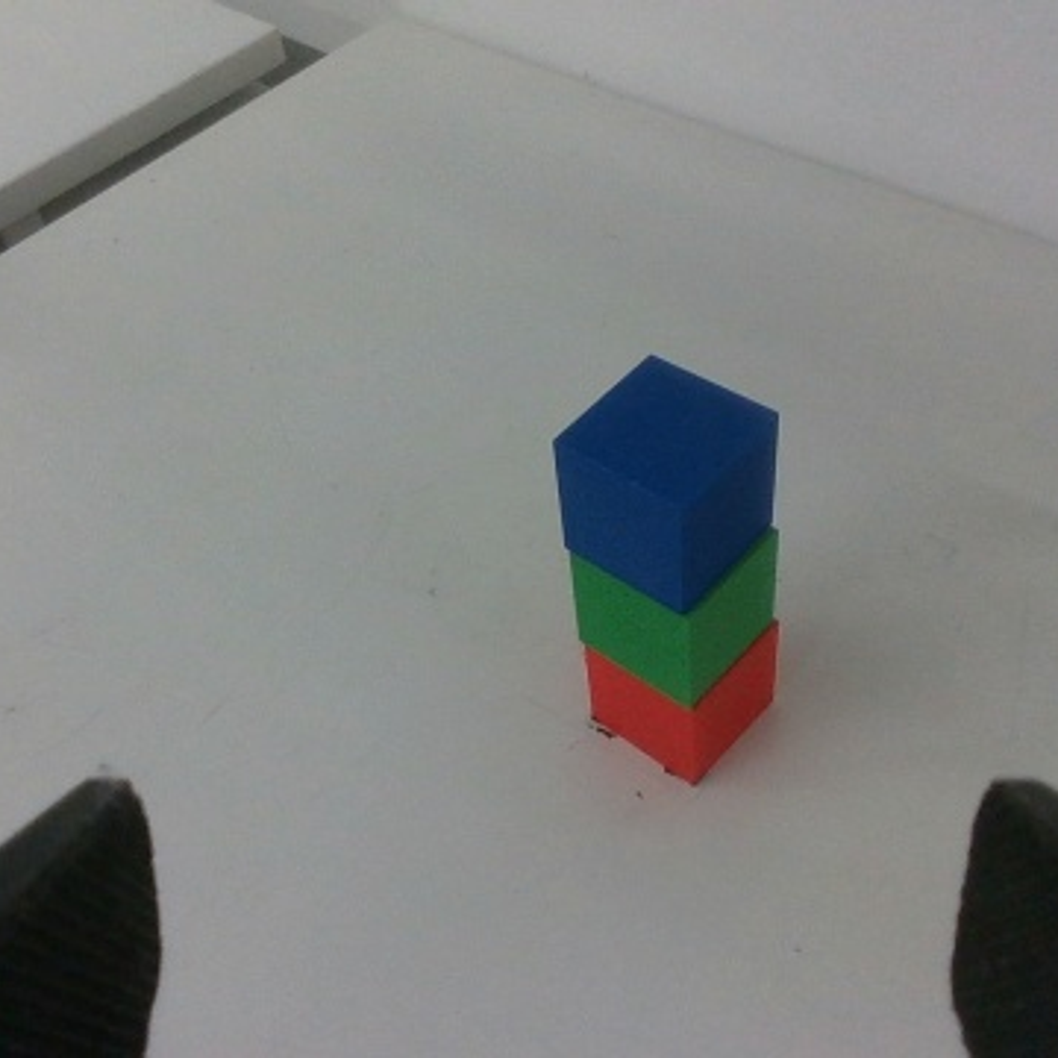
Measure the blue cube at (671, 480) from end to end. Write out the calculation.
Actual size ~ 7.2 cm
Opposite edges: (573, 423), (763, 534)
Size in pixels = sqrt((763 - 573)**2 + (534 - 423)**2) = 220 px
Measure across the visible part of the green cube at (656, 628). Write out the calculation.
Actual size ~ 6.6 cm
Opposite edges: (582, 638), (771, 613)
Size in pixels = sqrt((771 - 582)**2 + (638 - 613)**2) = 191 px
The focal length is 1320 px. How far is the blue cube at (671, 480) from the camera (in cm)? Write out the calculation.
Depth = focal length * actual size / size in pixels = 1320 * 7.2 / 220 = 43.2 cm
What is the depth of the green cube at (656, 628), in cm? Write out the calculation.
Depth = focal length * actual size / size in pixels = 1320 * 6.6 / 191 = 45.6 cm
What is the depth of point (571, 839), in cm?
48.0
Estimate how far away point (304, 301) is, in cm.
71.3
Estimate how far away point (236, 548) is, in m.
0.597
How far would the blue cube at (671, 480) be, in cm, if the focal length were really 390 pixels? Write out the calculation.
Depth = focal length * actual size / size in pixels = 390 * 7.2 / 220 = 12.8 cm
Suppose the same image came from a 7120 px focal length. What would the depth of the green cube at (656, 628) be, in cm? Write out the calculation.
Depth = focal length * actual size / size in pixels = 7120 * 6.6 / 191 = 246.0 cm
